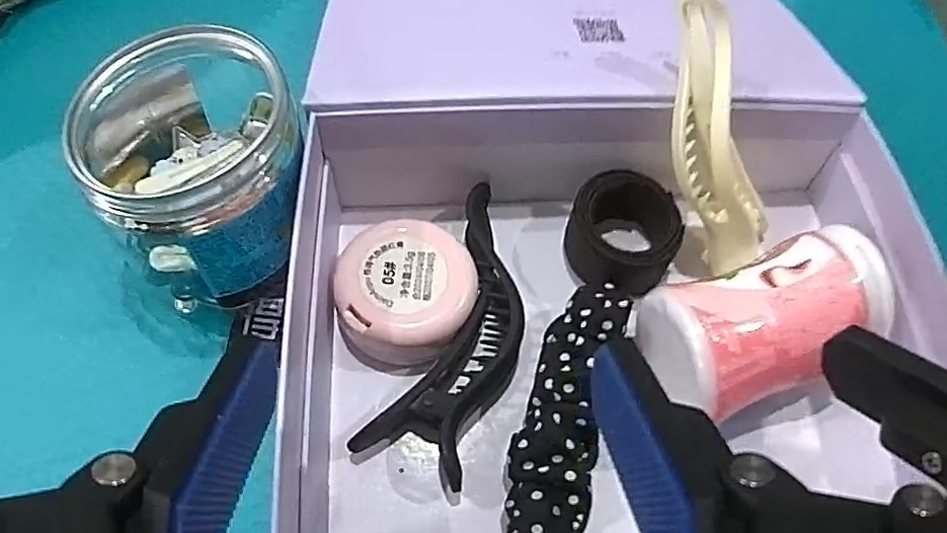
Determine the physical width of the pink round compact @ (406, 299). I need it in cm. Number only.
4.6

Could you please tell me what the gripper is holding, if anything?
The gripper doesn't appear to be holding anything, as its jaws are open.

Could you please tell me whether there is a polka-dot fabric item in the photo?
Yes, there is a black fabric item with white dots.

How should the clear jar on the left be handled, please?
Please grip it gently around its sides and keep it upright, since it is open and its small contents could spill.

